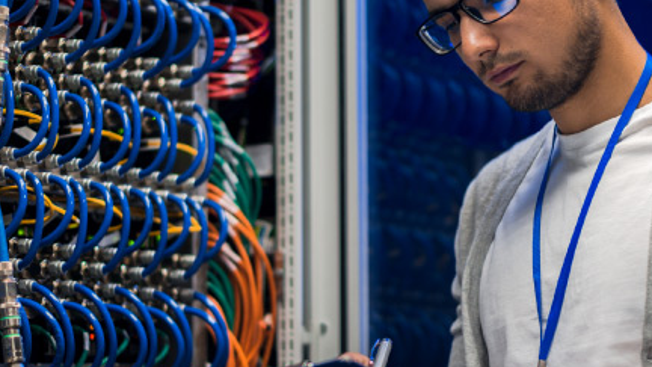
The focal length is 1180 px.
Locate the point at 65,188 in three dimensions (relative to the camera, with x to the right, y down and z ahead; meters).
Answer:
(-0.50, 0.01, 2.27)

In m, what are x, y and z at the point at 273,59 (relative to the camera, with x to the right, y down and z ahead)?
(-0.13, -0.30, 2.87)

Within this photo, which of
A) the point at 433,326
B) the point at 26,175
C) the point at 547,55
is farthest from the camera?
the point at 433,326

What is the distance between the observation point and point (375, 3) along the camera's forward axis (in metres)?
2.70

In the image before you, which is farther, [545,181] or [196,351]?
[196,351]

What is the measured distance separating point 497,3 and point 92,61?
98cm

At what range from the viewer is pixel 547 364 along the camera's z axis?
6.02ft

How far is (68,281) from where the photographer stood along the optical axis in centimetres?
235

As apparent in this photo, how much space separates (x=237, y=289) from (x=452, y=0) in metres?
1.10

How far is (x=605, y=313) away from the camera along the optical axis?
1762 millimetres

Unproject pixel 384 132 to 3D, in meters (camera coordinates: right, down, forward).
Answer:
(0.13, -0.12, 2.68)

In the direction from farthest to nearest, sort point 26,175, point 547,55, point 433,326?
point 433,326 > point 26,175 > point 547,55

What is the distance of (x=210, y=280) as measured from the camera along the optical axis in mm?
2778

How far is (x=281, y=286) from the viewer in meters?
2.74

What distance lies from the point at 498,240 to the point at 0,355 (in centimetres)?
100

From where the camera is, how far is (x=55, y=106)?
222 cm

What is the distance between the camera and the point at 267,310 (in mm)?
2891

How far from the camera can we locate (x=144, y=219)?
2.60 m

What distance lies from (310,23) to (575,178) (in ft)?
3.16

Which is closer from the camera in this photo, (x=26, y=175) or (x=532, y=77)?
(x=532, y=77)

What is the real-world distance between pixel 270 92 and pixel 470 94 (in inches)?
21.7

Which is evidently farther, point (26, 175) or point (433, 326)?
point (433, 326)

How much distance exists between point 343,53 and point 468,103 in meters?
0.32
